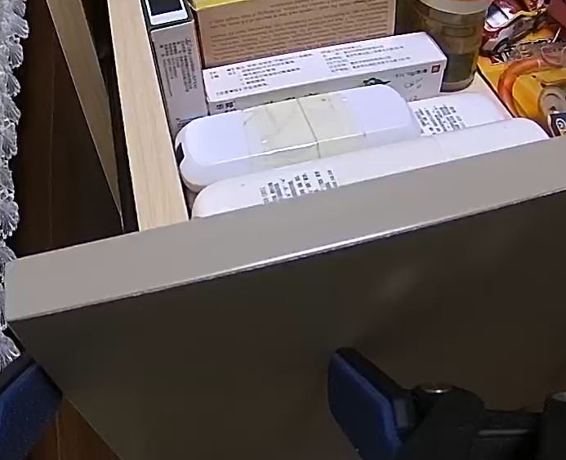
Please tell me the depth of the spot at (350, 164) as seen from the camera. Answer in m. 0.26 m
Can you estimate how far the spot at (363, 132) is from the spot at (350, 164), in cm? 2 cm
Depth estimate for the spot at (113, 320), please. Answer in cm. 11 cm
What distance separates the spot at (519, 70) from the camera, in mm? 339 mm
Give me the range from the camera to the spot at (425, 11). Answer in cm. 30 cm
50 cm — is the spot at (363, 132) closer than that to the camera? yes
